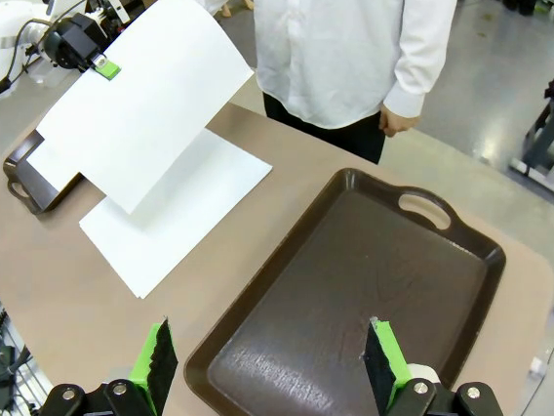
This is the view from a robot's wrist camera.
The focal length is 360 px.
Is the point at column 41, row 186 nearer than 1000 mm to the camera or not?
Yes

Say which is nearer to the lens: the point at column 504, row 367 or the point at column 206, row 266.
Of the point at column 504, row 367 and the point at column 206, row 266, the lower depth value goes to the point at column 504, row 367.

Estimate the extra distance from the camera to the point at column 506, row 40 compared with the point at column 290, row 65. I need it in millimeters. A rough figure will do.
With the point at column 290, row 65 set to zero depth, the point at column 506, row 40 sits at 1347 mm.

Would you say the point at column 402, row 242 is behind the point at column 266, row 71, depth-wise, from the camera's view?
No

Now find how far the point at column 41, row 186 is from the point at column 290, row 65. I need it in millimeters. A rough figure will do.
The 3D distance between the point at column 290, row 65 and the point at column 41, row 186 comes to 573 mm.

